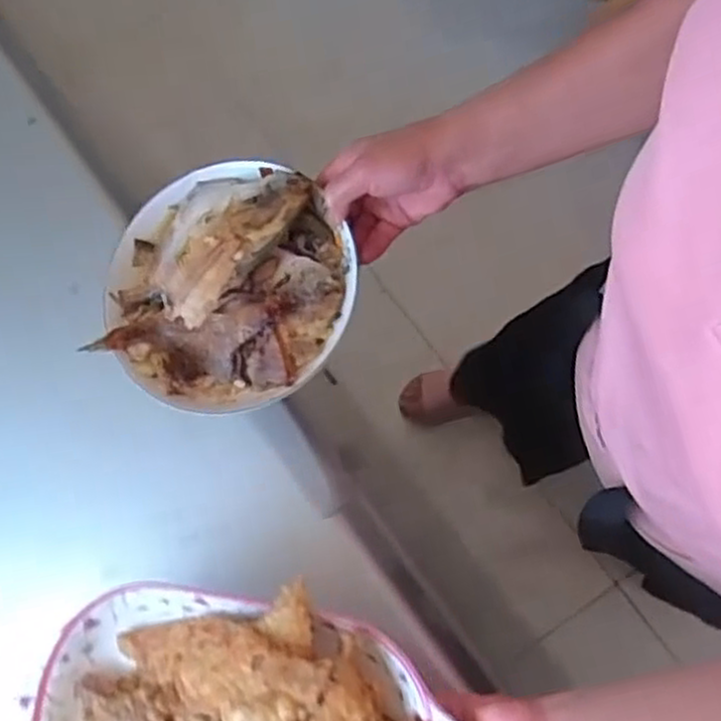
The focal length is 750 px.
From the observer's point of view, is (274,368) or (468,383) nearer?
(274,368)

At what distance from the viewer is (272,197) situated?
22.29 inches

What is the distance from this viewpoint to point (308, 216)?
0.591 metres

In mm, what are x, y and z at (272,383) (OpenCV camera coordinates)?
(-65, 17, 556)

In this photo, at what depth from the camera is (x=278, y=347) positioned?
559 millimetres

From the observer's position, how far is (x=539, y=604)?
4.809 ft

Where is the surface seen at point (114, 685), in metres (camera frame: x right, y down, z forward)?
(-0.173, 0.228, 0.526)

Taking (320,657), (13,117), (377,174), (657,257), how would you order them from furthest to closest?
(13,117)
(377,174)
(320,657)
(657,257)

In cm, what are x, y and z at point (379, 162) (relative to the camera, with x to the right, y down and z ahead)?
(1.4, -14.0, 52.9)

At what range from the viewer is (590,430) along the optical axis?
1.853 feet

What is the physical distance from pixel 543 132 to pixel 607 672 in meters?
1.180

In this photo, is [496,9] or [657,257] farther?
[496,9]

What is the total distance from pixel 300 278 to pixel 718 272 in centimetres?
33.0

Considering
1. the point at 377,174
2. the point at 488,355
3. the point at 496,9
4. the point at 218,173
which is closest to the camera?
the point at 377,174

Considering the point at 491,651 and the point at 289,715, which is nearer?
the point at 289,715

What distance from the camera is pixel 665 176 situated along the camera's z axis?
1.024 feet

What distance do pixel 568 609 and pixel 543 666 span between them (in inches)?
5.00

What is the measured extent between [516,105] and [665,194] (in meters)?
0.229

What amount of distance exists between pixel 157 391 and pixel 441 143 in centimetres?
27.9

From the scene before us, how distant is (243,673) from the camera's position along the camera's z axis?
46.7cm

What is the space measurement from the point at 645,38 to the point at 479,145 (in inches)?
4.78

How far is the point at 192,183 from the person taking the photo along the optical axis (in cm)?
61.4

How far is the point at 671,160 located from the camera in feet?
1.011
